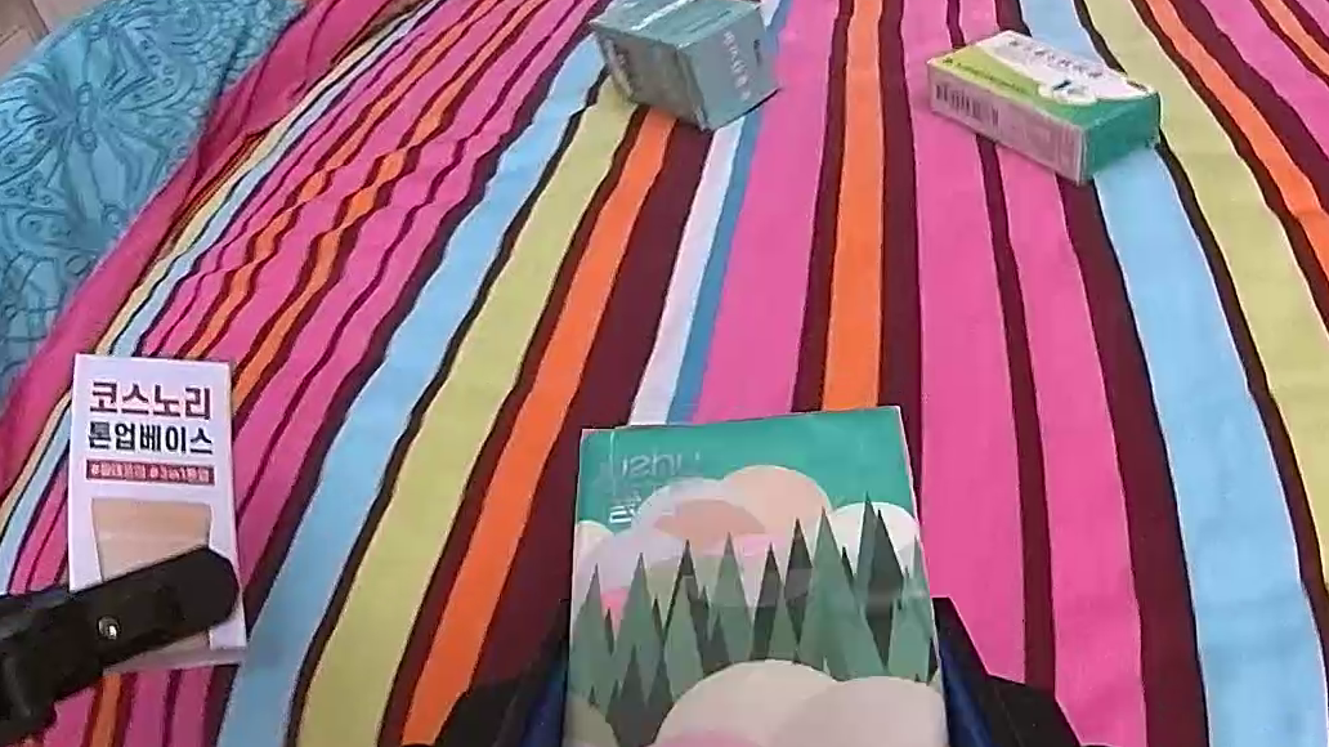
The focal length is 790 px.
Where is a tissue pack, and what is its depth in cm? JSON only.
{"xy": [755, 705], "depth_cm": 9.5}
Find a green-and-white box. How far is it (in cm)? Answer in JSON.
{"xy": [1069, 112], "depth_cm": 25.3}
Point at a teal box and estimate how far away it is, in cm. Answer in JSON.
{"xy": [683, 53], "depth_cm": 30.7}
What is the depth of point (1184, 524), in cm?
17.5
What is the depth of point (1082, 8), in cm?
36.7
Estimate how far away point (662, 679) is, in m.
0.10
